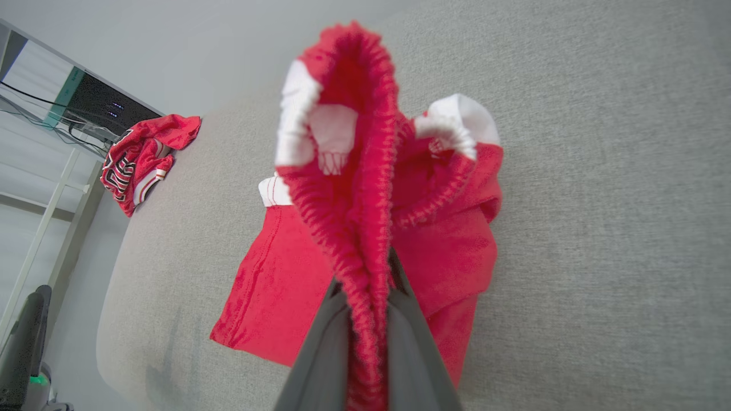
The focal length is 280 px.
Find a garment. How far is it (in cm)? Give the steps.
Position in the image: (138, 161)
Edge pixels: (111, 192), (179, 115)
Size in the image = sqrt((179 - 111)^2 + (192 - 115)^2) = 103 px
Actual size ≈ 17.9 cm
Depth = focal length * actual size / size in the image = 280 * 17.9 / 103 = 48.7 cm
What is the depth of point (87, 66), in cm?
75.6
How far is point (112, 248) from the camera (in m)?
1.642
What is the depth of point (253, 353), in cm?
20.2
